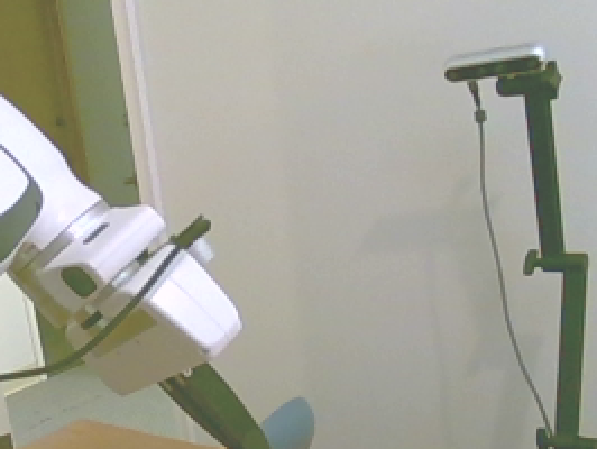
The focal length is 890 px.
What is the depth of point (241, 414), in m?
0.65
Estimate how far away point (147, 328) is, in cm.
59.8
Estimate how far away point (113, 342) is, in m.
0.66
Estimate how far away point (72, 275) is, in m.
0.58
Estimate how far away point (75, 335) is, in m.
0.70
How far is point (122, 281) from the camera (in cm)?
56.2
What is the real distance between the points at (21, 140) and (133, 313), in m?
0.14
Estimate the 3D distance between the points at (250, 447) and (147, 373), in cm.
9.4
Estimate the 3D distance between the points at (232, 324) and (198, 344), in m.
0.03
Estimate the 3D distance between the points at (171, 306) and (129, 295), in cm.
2.9
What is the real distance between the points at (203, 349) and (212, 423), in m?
0.11
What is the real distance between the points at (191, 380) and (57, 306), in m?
0.11
